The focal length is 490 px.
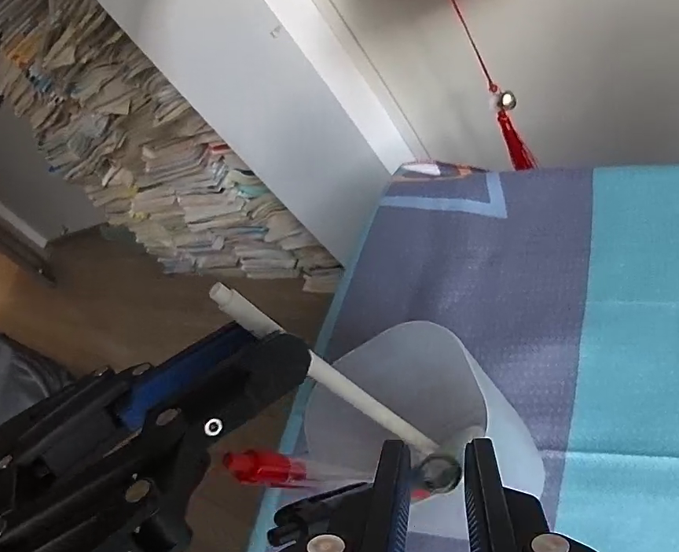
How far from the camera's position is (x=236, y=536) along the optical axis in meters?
0.92

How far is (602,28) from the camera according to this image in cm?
37.6

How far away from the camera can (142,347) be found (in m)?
1.56

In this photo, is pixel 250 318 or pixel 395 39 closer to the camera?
pixel 250 318

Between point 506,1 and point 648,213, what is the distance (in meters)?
0.28

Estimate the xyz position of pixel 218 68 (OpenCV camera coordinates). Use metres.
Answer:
(-0.160, -0.259, 0.559)

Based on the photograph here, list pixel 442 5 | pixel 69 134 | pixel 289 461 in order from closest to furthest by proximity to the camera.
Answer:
pixel 289 461 → pixel 442 5 → pixel 69 134

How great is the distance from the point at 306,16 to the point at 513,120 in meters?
0.27

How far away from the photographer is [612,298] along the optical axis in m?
0.23

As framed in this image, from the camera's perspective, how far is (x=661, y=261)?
225 millimetres

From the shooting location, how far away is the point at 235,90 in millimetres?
589

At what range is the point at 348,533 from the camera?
0.08 meters

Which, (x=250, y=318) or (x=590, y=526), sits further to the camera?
(x=590, y=526)

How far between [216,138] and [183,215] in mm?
385

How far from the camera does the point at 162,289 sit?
168.6 centimetres

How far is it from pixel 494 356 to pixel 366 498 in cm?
18.2

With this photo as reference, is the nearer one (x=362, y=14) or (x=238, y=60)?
(x=362, y=14)

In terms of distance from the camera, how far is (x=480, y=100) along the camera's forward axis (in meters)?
0.53

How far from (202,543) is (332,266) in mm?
708

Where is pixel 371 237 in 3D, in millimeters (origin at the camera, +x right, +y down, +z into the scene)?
(24, -29, 366)

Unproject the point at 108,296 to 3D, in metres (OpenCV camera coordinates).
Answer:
(-1.045, 0.066, 2.001)

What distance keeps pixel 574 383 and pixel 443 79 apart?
0.42m

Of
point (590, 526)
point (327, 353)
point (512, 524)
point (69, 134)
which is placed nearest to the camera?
point (512, 524)
